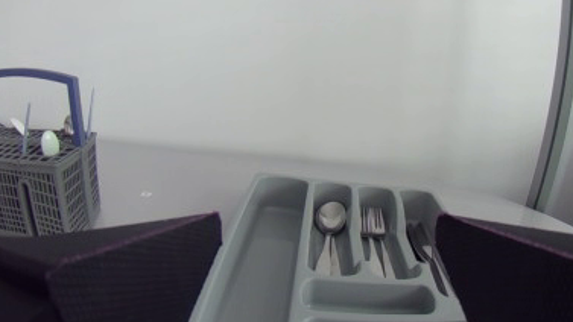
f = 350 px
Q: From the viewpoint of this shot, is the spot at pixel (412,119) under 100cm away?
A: Yes.
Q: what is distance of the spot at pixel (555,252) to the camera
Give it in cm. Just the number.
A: 4.6
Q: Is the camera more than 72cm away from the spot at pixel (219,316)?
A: No.
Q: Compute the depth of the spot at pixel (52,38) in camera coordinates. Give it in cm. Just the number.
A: 75.3
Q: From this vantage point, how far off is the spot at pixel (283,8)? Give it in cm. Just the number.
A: 72.1
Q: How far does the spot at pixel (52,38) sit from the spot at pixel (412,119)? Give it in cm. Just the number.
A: 98.7
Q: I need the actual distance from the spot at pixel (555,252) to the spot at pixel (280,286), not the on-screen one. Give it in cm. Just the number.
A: 35.0
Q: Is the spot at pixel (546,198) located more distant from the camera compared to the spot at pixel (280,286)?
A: Yes.
